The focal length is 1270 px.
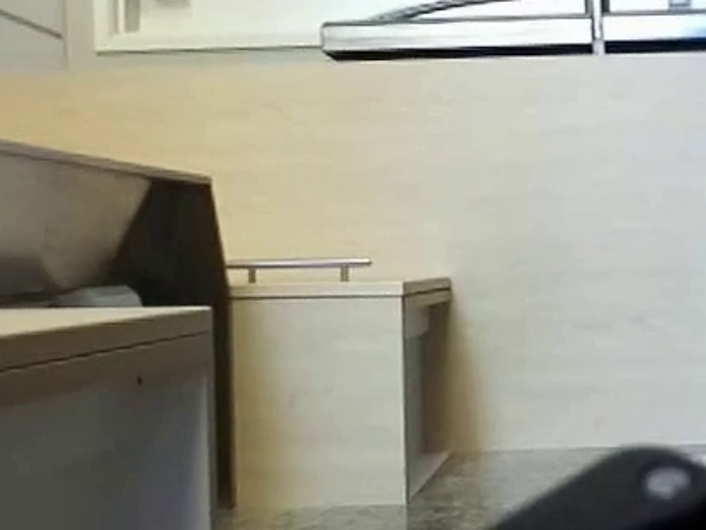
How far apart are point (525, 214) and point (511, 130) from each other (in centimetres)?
12.3

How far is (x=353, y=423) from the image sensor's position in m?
1.537

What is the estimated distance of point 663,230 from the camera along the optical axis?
1.756 m

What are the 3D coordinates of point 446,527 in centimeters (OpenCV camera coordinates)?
(10.0, 27.7, 134.8)

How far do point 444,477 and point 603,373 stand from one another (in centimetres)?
29.6

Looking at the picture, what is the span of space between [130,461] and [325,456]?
0.752 m

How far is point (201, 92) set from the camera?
193.6 centimetres

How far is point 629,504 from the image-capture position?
113mm

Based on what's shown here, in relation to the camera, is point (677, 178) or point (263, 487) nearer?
point (263, 487)

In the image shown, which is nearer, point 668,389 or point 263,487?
point 263,487

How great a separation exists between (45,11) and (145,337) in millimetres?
1990

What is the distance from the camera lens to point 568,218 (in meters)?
1.786

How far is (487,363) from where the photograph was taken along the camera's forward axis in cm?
180.5

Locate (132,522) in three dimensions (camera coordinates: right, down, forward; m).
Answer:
(-0.128, 0.154, 0.806)

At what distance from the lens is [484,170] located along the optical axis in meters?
1.817

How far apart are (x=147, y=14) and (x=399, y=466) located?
5.446ft

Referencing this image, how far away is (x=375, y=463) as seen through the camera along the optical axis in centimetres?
153.0

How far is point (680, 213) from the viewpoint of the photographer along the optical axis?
1751mm

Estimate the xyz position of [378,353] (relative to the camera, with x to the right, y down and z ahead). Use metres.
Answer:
(0.034, 0.105, 1.532)

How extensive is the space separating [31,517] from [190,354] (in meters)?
0.223
